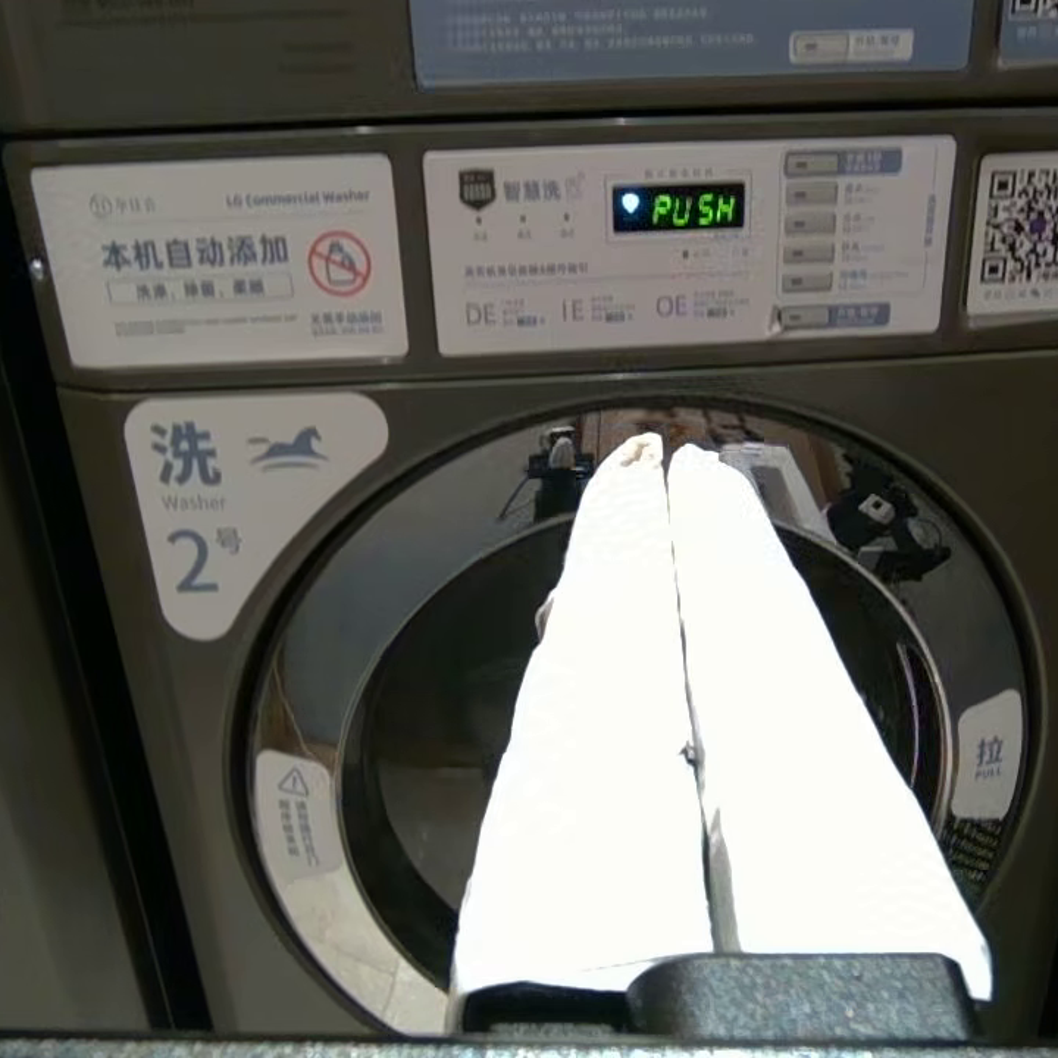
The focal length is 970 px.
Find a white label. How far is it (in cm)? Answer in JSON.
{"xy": [219, 259], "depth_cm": 50.7}
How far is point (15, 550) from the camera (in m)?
0.605
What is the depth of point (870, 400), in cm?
56.1
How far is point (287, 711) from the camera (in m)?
0.620
